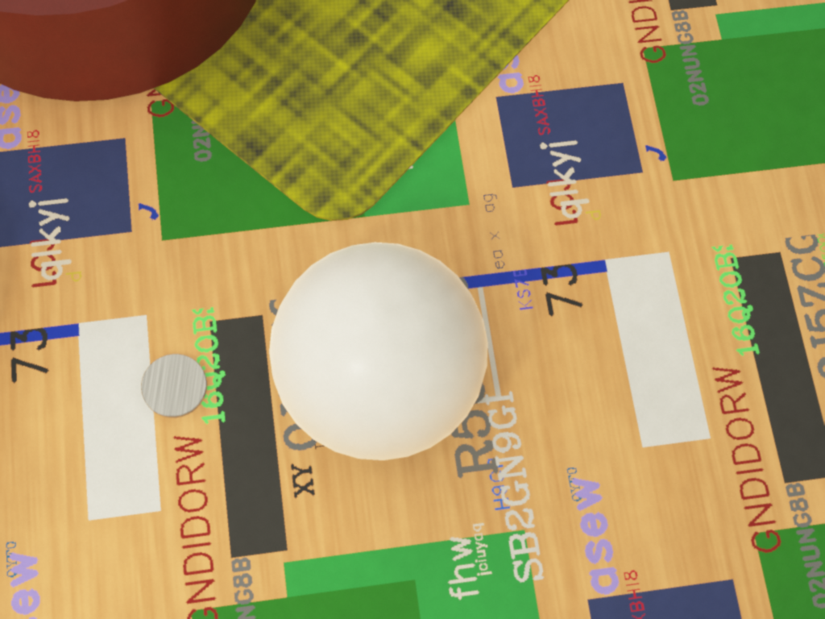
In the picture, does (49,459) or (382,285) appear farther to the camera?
(49,459)

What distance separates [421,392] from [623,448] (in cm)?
7.7

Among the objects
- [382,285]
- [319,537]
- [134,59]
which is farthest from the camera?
[134,59]

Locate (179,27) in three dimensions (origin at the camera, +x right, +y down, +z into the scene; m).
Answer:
(-0.069, -0.084, 0.378)

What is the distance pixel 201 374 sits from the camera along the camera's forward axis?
0.367 meters

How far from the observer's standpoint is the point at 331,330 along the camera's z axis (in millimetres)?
316

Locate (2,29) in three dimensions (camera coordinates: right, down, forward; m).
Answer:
(-0.116, -0.079, 0.362)

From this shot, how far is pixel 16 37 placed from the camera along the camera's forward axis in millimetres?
364

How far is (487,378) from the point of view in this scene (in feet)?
1.218

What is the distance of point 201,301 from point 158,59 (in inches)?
2.96

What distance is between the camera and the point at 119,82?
0.390 meters

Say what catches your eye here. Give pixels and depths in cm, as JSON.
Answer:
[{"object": "ball", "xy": [379, 351], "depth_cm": 31.3}]

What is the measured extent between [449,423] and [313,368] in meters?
0.039

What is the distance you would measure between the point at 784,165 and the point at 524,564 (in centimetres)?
15.0

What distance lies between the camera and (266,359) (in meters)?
0.371

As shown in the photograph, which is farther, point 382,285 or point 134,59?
point 134,59

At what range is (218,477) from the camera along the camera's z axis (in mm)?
359

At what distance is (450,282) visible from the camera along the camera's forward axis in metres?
0.330
